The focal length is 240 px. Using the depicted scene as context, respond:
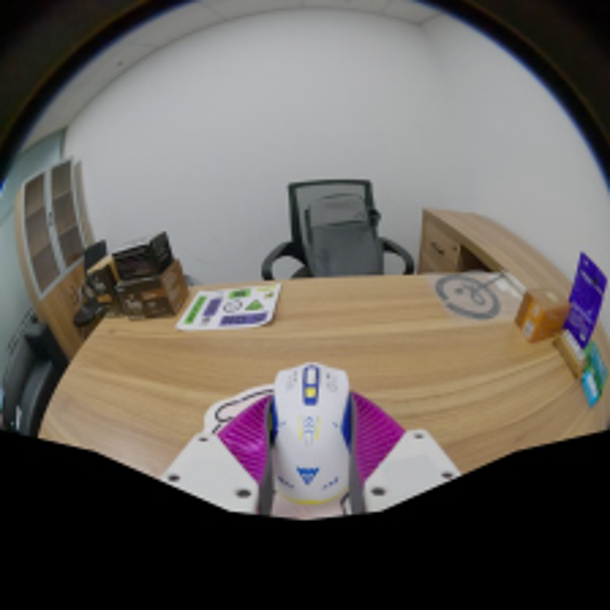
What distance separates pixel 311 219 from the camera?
101.2 centimetres

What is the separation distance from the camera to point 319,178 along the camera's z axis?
53.24 inches

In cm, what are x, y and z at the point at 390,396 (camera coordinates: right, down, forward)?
(10.6, 11.4, 26.7)

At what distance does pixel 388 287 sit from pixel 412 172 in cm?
127.0

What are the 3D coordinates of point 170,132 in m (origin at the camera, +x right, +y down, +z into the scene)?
(-0.953, -1.214, 1.115)

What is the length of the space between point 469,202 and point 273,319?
1744 millimetres

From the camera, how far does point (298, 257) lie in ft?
3.828

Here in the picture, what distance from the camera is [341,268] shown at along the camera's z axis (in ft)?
3.286

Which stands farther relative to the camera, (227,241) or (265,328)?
(227,241)

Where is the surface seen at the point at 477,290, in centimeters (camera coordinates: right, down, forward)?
(38.6, -3.2, 42.9)

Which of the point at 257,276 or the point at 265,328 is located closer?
the point at 265,328

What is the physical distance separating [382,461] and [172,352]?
0.396 m

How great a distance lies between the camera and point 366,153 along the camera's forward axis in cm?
124.1

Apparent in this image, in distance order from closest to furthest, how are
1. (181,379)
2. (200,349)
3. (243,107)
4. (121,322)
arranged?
(181,379)
(200,349)
(121,322)
(243,107)

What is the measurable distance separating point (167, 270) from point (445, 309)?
0.559m

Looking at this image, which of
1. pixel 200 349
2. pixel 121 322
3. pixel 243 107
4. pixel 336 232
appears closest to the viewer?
pixel 200 349

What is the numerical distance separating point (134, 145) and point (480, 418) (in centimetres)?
224.8

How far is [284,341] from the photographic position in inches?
14.63

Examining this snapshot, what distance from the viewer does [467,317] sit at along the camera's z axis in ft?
1.198

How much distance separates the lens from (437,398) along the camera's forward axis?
24.9 centimetres

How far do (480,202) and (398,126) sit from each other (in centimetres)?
84.3

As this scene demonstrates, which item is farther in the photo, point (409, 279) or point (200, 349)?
point (409, 279)

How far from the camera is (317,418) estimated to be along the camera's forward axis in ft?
0.376
